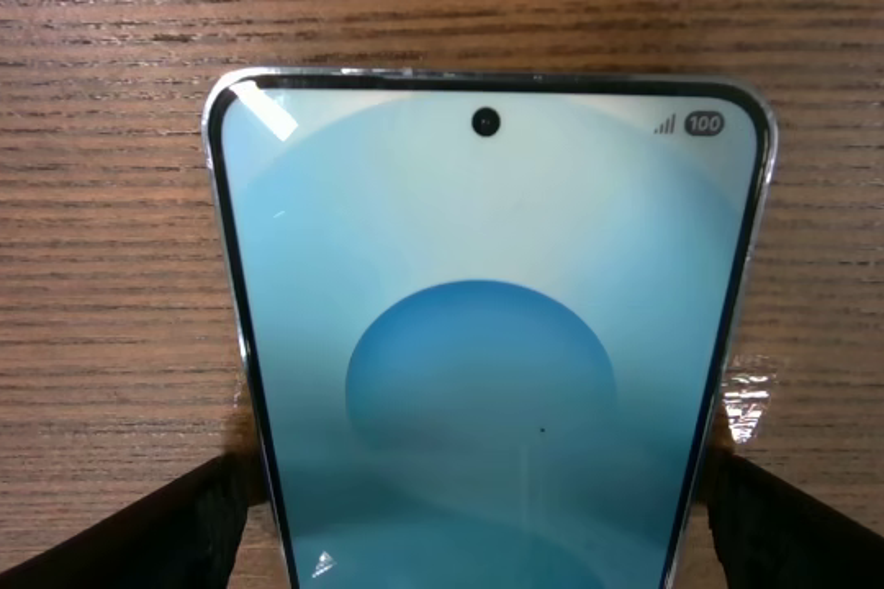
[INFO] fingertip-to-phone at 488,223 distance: 50 millimeters
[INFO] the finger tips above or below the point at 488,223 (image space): below
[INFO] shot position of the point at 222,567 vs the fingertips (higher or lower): lower
